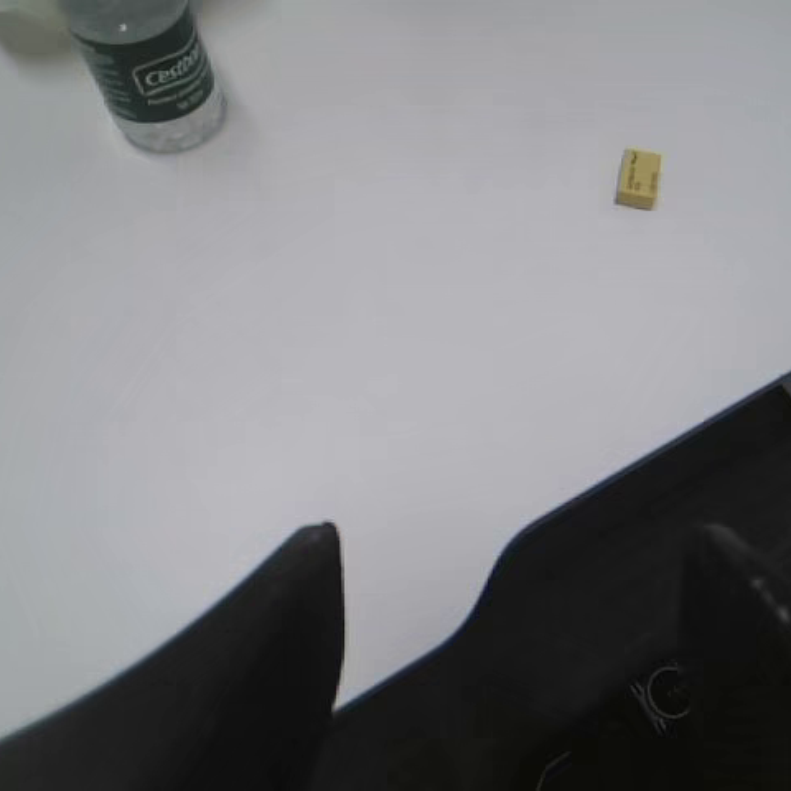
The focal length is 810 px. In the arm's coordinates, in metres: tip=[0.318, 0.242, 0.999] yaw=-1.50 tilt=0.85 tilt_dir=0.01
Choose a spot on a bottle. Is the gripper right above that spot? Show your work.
Bottle: pixel (142, 50)
Going straight down, the gripper lands at: (444, 761)
Gap right in the picture ≈ -0.160 m
Gap up in the picture ≈ 0.283 m
Picture right, in the arm's axes = (cos(yaw), sin(yaw)) = (cos(-1.50), sin(-1.50)) = (0.071, -0.997)
Picture up, in the arm's axes = (-sin(yaw), cos(yaw)) = (0.997, 0.071)
Move = gap right × picture right + gap up × picture up = -0.160 × (0.071, -0.997) + 0.283 × (0.997, 0.071) = (0.271, 0.180) m
Target = tip + move = (0.318, 0.242) + (0.271, 0.180) = (0.589, 0.422) m
Length of the move = √(0.271² + 0.180²) = 0.325 m
Lined up (within 0.02 m)? 0.325 ≥ 0.02, so no
